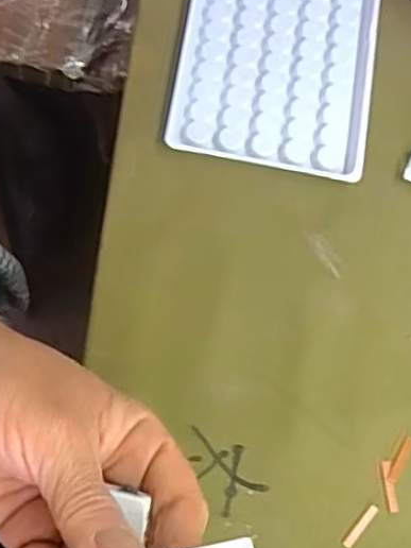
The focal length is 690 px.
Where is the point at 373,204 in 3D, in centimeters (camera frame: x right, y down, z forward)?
(7.9, -3.2, 34.9)

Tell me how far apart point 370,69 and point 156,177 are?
4.93 inches

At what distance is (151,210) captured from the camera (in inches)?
13.00

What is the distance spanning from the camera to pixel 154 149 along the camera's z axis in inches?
13.36

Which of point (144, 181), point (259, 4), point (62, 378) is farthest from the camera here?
point (259, 4)

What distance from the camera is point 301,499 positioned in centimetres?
29.2

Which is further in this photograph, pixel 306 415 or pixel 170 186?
pixel 170 186

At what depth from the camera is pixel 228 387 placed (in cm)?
30.3

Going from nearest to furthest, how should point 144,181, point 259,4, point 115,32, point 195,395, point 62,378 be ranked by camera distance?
point 62,378 < point 195,395 < point 144,181 < point 259,4 < point 115,32

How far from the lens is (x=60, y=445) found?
222mm

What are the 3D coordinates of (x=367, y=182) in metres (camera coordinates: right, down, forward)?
(0.076, -0.042, 0.349)

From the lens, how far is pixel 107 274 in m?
0.318

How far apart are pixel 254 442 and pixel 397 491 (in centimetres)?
6.4

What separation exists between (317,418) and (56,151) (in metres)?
0.768

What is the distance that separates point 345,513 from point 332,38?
232 mm

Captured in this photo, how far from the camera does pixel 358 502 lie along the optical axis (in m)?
0.295

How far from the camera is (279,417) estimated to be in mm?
302

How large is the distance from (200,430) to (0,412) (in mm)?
99

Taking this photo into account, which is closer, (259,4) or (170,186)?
(170,186)

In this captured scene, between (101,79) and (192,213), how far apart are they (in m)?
0.129

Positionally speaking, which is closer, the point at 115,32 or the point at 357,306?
the point at 357,306

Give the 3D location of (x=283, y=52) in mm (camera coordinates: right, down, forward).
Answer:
(37, -109, 367)

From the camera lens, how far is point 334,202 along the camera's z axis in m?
0.344
